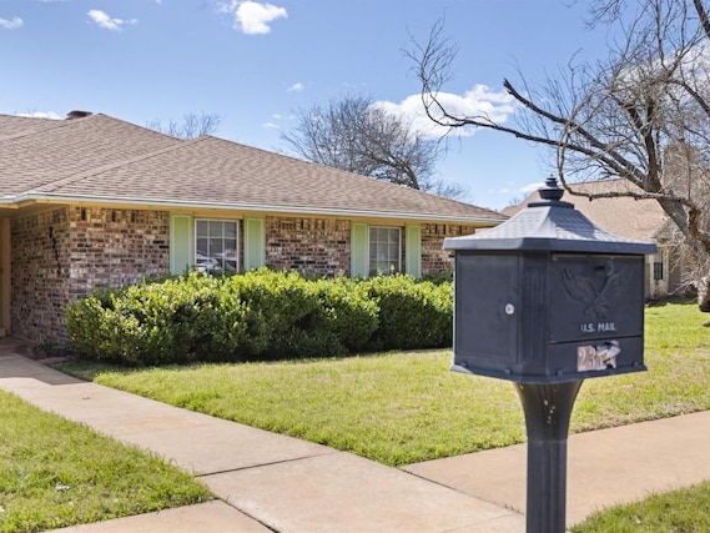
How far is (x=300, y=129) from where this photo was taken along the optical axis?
131 ft

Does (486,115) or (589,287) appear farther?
(486,115)

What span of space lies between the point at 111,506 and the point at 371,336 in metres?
8.63

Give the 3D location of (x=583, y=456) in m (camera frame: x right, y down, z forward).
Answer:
(1.79, 1.49, 5.76)

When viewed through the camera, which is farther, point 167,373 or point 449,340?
point 449,340

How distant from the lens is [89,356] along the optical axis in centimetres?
1123

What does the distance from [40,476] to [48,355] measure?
7.37 meters

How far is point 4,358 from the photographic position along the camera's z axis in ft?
37.8

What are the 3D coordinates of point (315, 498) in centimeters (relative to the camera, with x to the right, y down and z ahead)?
(-25, 147, 467)

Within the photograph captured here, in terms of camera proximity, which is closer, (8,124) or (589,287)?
(589,287)

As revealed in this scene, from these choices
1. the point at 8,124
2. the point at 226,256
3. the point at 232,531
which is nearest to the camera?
the point at 232,531

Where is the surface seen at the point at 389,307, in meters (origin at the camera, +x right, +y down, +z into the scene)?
(0.62, 0.73, 12.98)

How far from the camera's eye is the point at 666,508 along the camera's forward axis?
443cm

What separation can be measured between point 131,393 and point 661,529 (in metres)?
6.11

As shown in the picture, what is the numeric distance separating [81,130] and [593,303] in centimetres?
1571

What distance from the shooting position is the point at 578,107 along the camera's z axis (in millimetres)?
8943

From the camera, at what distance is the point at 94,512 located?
14.0ft

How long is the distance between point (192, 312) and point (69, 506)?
6.41m

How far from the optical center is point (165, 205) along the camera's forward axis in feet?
38.6

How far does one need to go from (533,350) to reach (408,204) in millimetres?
13086

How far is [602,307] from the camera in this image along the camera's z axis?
2.85 metres

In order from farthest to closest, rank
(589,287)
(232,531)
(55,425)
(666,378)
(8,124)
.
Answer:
(8,124), (666,378), (55,425), (232,531), (589,287)

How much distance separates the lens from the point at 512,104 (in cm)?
1172
